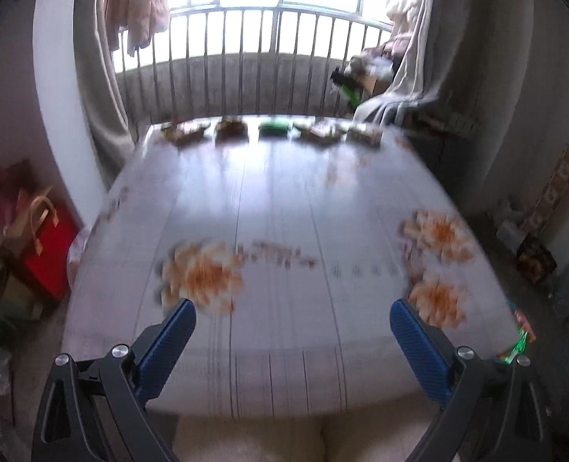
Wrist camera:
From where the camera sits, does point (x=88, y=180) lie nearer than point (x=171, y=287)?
Nope.
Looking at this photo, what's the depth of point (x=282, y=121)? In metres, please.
~0.597 m.
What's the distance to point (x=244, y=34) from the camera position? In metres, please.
~1.482 m.
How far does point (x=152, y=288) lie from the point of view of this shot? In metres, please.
~0.237 m.
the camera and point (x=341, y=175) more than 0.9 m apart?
Nope.
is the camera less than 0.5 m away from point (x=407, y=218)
Yep.
